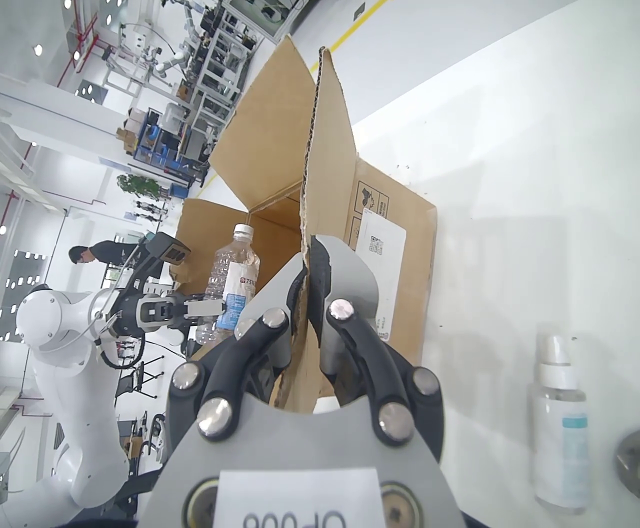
| farther item, the spot at pixel (196, 119) vs the spot at pixel (476, 186) | spot at pixel (196, 119) |
| d(the spot at pixel (298, 11), the spot at pixel (145, 16)) (metres) | 4.05 |
| estimated depth of the spot at pixel (145, 16) (metres) | 4.34 |
| estimated depth of the spot at pixel (276, 30) (metres) | 2.97 |
| the spot at pixel (298, 11) camera depth (metres) | 2.68 |
